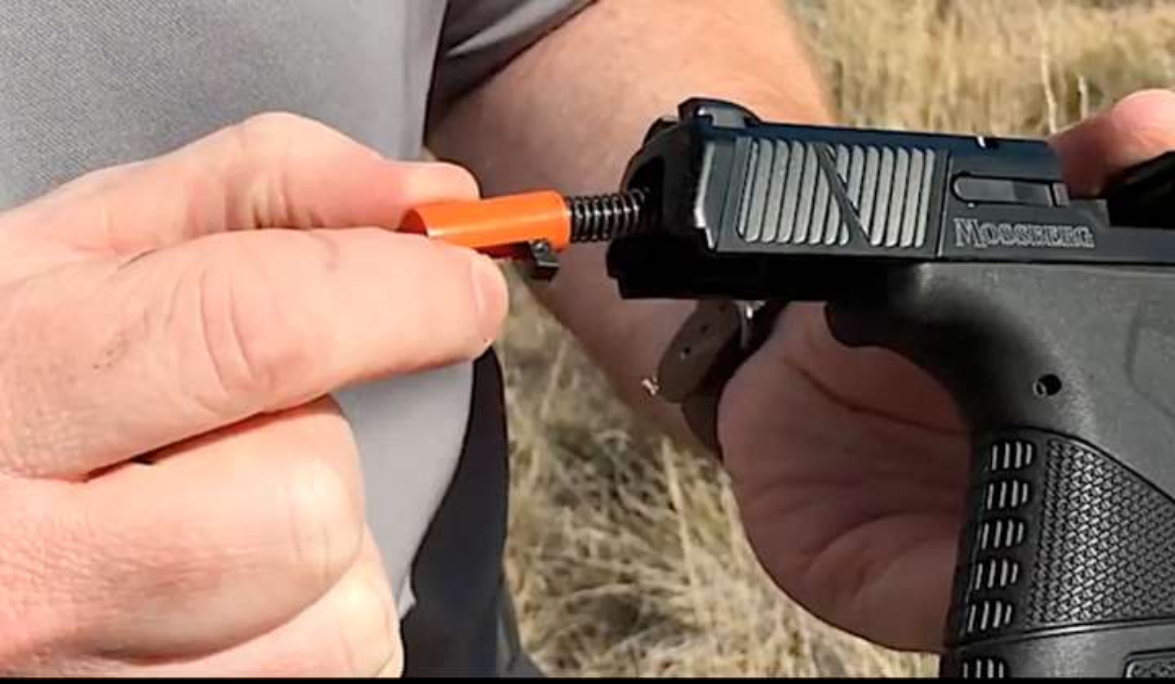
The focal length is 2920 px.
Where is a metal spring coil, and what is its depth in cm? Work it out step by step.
Pixel: (607, 216)
Opposite edges: (571, 222), (648, 208)
Apparent span = √((648 - 571)² + (222 - 208)²) = 78 px
Real span ≈ 1.2 cm
Depth = focal length · real span / apparent span = 2920 · 1.2 / 78 = 44.9 cm
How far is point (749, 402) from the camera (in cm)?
57.4
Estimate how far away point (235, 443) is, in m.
0.416
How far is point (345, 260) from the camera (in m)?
0.414
